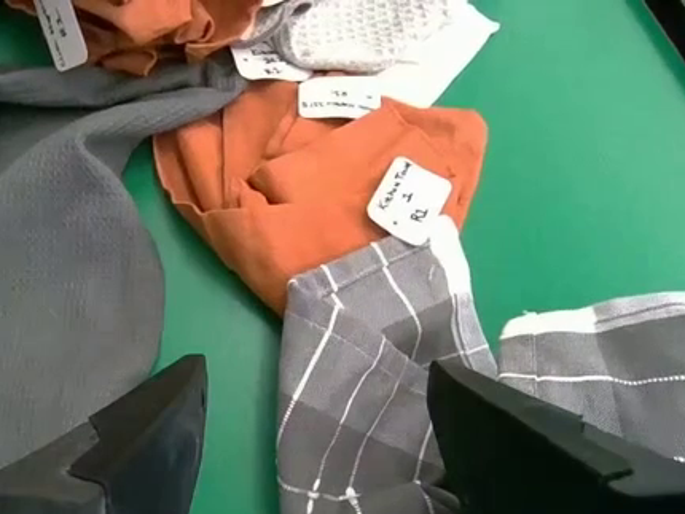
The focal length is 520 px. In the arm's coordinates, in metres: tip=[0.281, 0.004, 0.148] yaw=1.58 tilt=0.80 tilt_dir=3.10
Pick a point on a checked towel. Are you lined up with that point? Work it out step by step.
Checked towel: pixel (378, 414)
Going straight down, the gripper lands at: (287, 449)
Offset right in the image ~ 0.045 m
Offset up in the image ~ 0.021 m
Image right, in the arm's axes = (cos(yaw), sin(yaw)) = (cos(1.58), sin(1.58)) = (-0.009, 1.000)
Image up, in the arm's axes = (-sin(yaw), cos(yaw)) = (-1.000, -0.009)
Move = offset right * image right + offset up * image up = 0.045 * (-0.009, 1.000) + 0.021 * (-1.000, -0.009) = (-0.021, 0.045) m
Target = tip + move = (0.281, 0.004) + (-0.021, 0.045) = (0.260, 0.049) m
Distance to move = sqrt((-0.021)**2 + 0.045**2) = 0.050 m
Lined up (within 0.02 m)? 0.050 >= 0.02, so no
